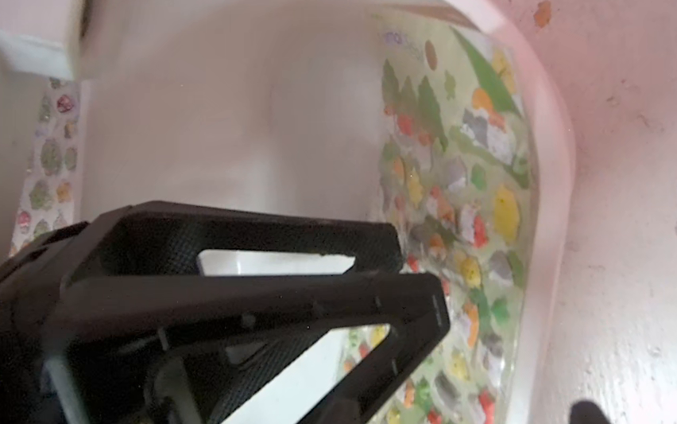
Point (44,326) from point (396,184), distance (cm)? 11.3
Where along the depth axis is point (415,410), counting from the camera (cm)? 19.1
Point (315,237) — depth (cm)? 18.9
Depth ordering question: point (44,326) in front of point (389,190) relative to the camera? Yes.
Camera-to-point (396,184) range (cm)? 19.9
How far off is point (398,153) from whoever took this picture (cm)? 19.5
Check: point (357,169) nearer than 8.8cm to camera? No.
